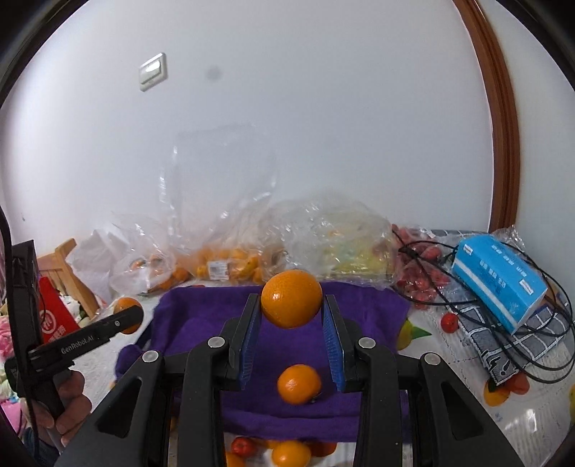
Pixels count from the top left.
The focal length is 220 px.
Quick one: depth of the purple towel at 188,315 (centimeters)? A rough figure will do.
33cm

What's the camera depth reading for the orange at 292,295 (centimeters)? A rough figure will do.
10cm

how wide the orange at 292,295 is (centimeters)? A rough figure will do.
3cm

